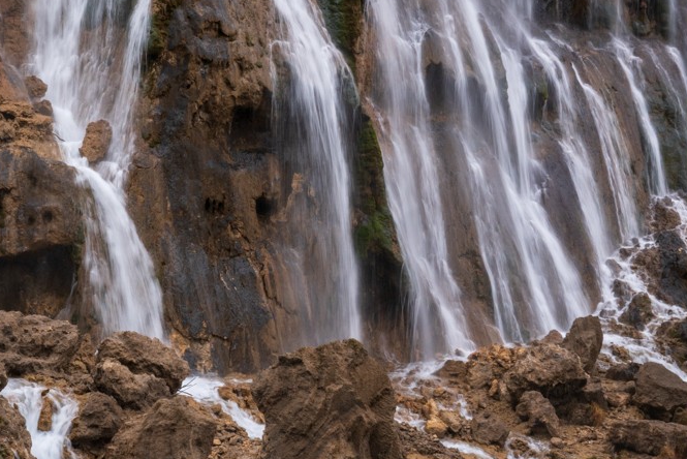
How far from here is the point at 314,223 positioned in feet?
53.0

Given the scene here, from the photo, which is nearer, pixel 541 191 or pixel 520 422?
pixel 520 422

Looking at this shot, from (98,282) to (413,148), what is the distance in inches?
309

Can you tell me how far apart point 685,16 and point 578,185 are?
8.87 m

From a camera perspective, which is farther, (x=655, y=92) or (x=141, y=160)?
(x=655, y=92)

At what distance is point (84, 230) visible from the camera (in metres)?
13.7

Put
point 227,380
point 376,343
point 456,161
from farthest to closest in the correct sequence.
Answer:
point 456,161, point 376,343, point 227,380

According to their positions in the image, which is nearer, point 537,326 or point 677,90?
point 537,326

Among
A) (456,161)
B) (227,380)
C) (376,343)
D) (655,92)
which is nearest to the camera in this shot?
(227,380)

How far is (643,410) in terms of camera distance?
14.8 metres

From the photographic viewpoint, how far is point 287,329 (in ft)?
50.3

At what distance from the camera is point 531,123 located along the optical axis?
22.8 meters

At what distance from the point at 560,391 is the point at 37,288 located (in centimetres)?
759

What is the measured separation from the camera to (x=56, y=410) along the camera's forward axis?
9.66m

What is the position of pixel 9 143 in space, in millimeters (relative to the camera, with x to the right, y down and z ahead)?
(-5103, -1319, 14317)

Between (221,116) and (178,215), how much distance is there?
1737 mm

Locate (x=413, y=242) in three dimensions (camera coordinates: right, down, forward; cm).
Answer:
(123, 22, 1824)

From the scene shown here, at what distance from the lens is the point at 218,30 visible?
15401 mm

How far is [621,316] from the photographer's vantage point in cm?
2085

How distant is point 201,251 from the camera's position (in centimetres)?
1494

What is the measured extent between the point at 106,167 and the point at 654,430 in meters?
8.49

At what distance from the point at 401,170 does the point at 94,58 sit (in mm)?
6203

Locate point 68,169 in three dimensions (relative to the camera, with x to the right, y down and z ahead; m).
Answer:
(-4.05, -0.89, 13.93)
